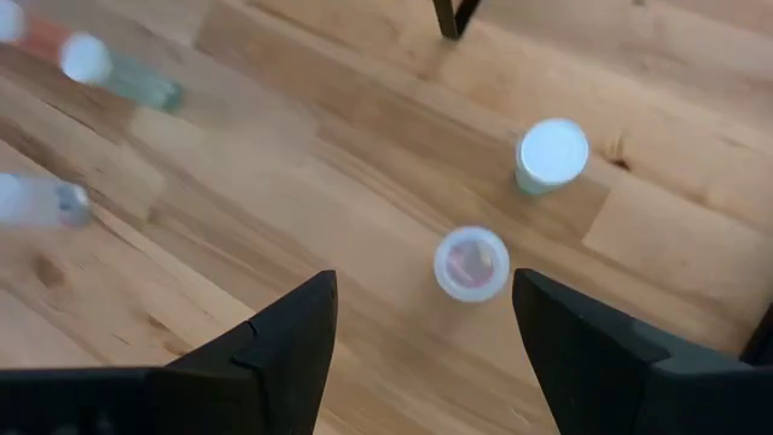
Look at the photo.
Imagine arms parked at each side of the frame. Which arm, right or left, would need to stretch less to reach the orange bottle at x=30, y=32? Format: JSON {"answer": "left"}
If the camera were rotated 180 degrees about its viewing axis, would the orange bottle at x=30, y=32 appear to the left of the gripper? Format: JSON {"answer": "no"}
